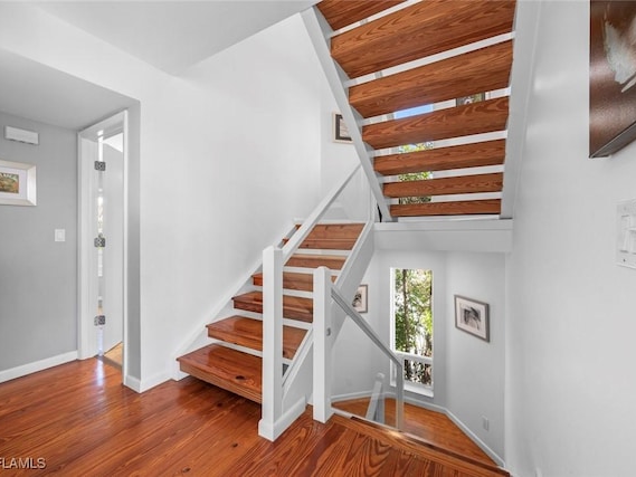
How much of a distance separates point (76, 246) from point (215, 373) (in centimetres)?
180

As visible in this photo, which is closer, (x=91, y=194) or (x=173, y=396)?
(x=173, y=396)

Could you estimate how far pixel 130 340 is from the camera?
2.35 meters

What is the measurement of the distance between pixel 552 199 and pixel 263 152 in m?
2.93

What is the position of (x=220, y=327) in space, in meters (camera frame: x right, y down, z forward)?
(-0.84, 0.78, 2.66)

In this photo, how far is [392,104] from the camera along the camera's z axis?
2046 mm

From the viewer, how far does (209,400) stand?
215cm

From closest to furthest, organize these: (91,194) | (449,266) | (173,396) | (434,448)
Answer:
(434,448)
(173,396)
(91,194)
(449,266)

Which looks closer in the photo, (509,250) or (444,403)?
(509,250)

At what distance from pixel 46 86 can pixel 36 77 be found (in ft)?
0.37

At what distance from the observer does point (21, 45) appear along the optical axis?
65.7 inches

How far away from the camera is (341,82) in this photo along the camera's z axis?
200cm

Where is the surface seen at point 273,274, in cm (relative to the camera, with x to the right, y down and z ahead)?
(-26, 21, 176)

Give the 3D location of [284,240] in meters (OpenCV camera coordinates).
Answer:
(-0.41, 0.03, 3.77)

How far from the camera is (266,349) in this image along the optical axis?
176 centimetres

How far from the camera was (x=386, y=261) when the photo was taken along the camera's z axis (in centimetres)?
495

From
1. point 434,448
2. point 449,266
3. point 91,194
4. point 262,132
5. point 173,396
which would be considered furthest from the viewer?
point 449,266

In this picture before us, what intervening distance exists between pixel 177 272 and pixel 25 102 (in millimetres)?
1575

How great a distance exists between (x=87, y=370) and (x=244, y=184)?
7.09 feet

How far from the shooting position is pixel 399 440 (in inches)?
65.6

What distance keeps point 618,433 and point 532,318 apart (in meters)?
1.10

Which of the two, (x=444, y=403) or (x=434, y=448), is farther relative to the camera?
(x=444, y=403)

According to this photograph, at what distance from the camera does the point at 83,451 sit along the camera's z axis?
1.65 m
